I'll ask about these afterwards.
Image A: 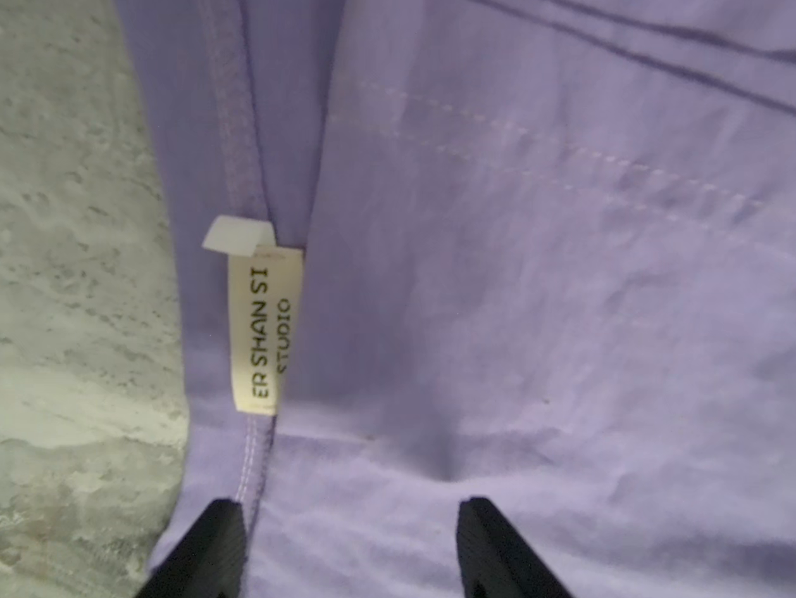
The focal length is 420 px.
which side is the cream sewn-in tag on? left
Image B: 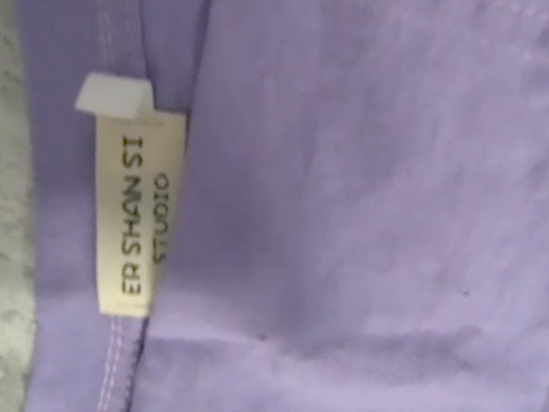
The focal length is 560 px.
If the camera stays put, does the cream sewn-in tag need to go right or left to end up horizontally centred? right
